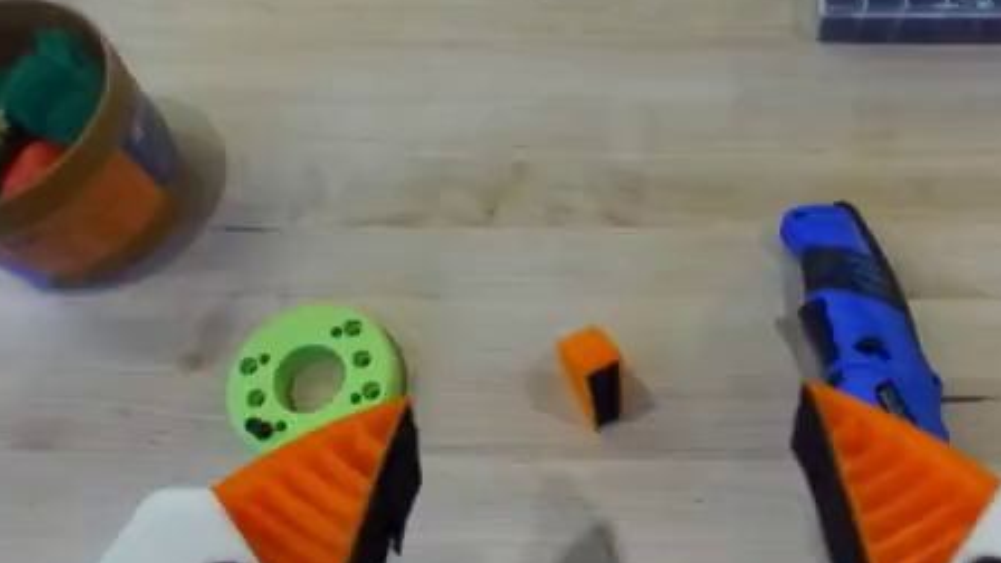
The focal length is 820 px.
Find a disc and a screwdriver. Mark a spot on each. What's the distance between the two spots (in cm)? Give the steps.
Disc: pixel (311, 369), depth ≈ 44.8 cm
Screwdriver: pixel (856, 320), depth ≈ 40.7 cm
Offset across the image ≈ 28.7 cm
Depth offset = 44.8 − 40.7 = 4.1 cm
Distance = √(offset across the image² + depth offset²) = √(28.7² + 4.1²) = 29.0 cm
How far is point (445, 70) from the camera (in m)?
0.52
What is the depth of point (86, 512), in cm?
42.9
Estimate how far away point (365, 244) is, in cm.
47.9
